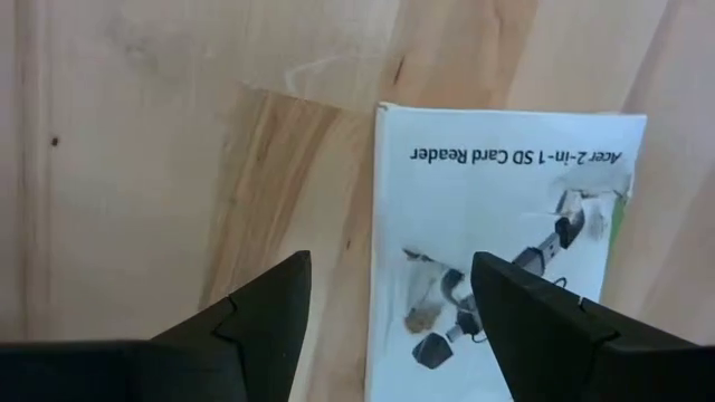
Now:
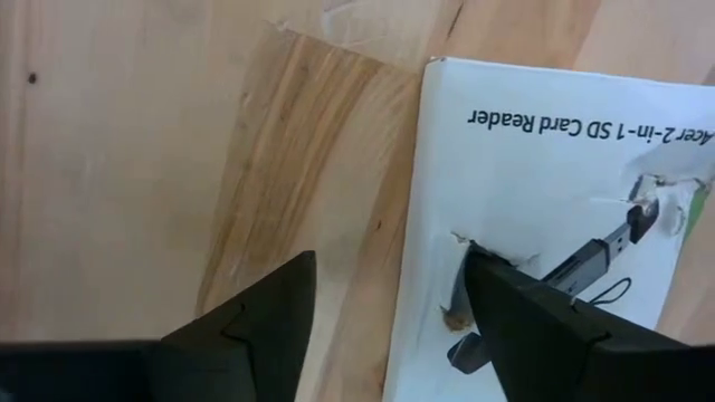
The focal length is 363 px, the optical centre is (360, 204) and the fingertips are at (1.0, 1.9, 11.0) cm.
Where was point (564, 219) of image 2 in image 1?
[498, 230]
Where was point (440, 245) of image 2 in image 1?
[398, 260]
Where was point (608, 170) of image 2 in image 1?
[534, 189]
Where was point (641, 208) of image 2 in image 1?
[568, 219]
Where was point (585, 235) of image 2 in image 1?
[521, 243]
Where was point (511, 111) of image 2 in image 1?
[446, 147]
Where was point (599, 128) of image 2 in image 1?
[523, 156]
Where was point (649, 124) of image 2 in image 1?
[565, 150]
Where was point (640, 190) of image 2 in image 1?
[565, 203]
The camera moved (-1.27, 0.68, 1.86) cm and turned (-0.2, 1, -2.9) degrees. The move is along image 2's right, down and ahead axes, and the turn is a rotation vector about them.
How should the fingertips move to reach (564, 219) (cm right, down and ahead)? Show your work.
In image 1: (498, 230)
Lens distortion: small
Without the rotation = (498, 230) rotated by (0.2, -1, 2.9) degrees = (489, 235)
Parallax in x = 489 - 564 = -75 px
Pixels from centre = 489 - 360 = 129 px
Depth = (focal length * move right - pixels from centre * move ahead) / parallax = (363 * (-1.27) - 129 * 1.86) / (-75) = (-461.01 - 239.94) / (-75) = -700.95 / (-75) = 9.3 cm
Right of the camera = (x - centre x) * depth / focal length = (564 - 360) * 9.3 / 363 = 5.2 cm
Down from the camera = (y - centre y) * depth / focal length = (219 - 204) * 9.3 / 363 = 0.4 cm
From the fingertips = (right, down, depth) - fingertips = (5.2, 0.4, 9.3) - (1.0, 1.9, 11.0) = (4.2, -1.5, -1.7) cm
Is that point where the fingertips would close? no
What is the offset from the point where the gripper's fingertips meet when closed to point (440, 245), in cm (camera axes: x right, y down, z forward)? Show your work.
In image 1: (398, 260)
Lens distortion: small
Without the rotation = (398, 260) rotated by (0.2, -1, 2.9) degrees = (389, 260)
Parallax in x = 389 - 440 = -51 px
Pixels from centre = 389 - 360 = 29 px
Depth = (focal length * move right - pixels from centre * move ahead) / parallax = (363 * (-1.27) - 29 * 1.86) / (-51) = (-461.01 - 53.94) / (-51) = -514.95 / (-51) = 10.1 cm
Right of the camera = (x - centre x) * depth / focal length = (440 - 360) * 10.1 / 363 = 2.2 cm
Down from the camera = (y - centre y) * depth / focal length = (245 - 204) * 10.1 / 363 = 1.1 cm
From the fingertips = (right, down, depth) - fingertips = (2.2, 1.1, 10.1) - (1.0, 1.9, 11.0) = (1.2, -0.8, -0.9) cm
Is that point where the fingertips would close? maybe
